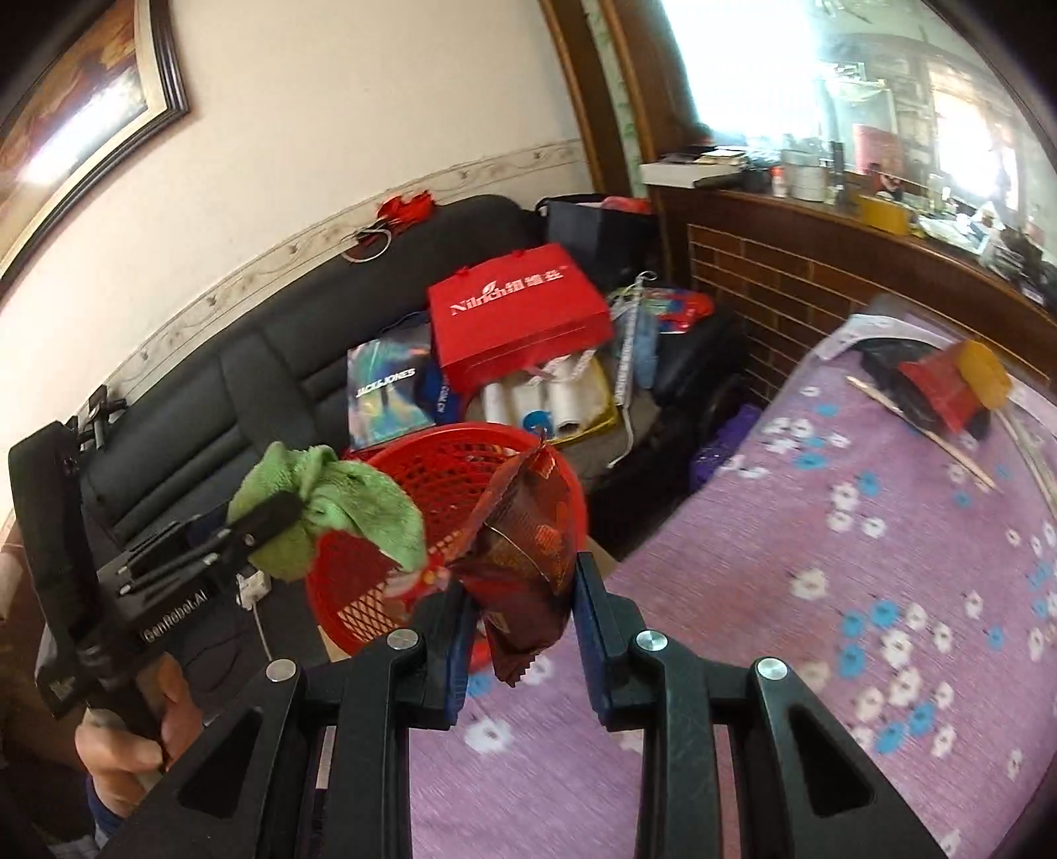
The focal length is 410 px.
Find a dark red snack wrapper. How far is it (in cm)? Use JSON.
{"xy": [515, 550], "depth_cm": 9.1}
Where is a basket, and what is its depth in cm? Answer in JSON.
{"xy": [442, 466], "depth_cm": 35.3}
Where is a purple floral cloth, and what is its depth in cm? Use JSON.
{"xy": [842, 550], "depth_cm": 20.2}
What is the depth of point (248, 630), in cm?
66.9
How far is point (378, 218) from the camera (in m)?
1.012
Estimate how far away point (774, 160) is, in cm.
57.5
